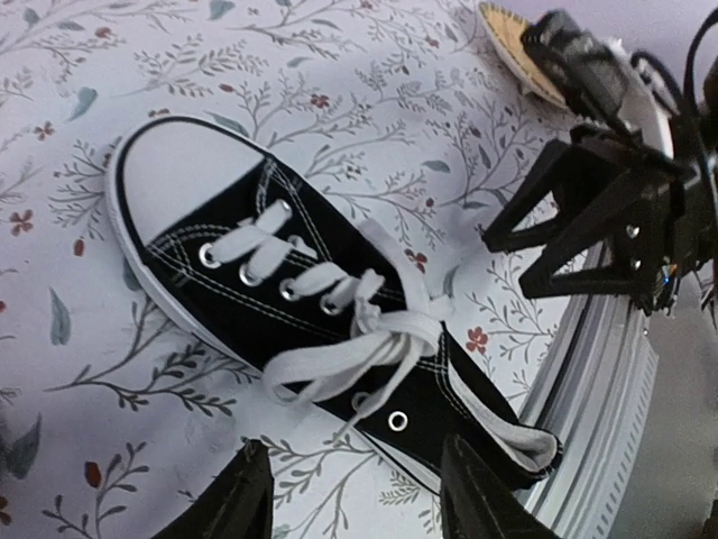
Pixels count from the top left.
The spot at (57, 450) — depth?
Close to 11.3 cm.
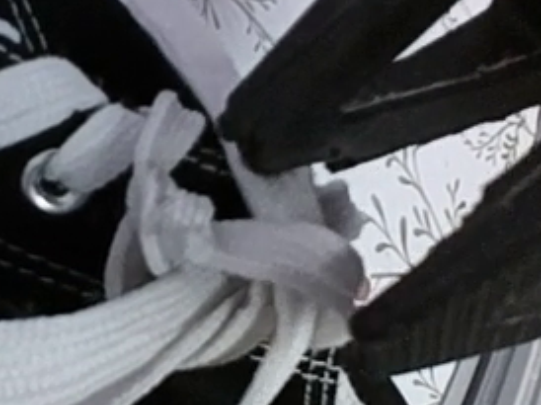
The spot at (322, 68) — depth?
Close to 8.0 cm.
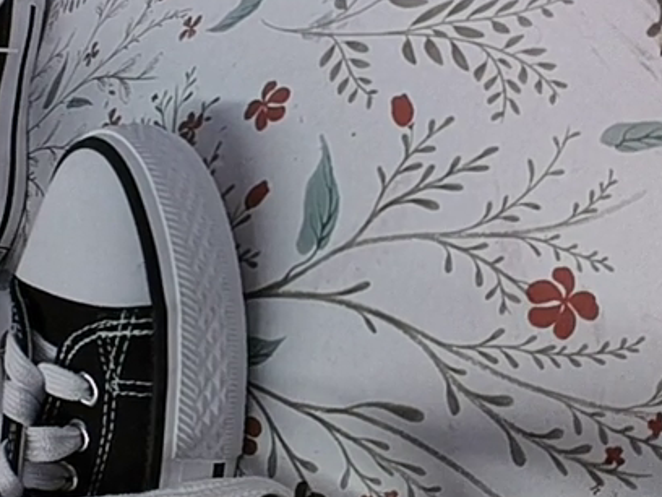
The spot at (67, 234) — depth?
Close to 14.1 cm.
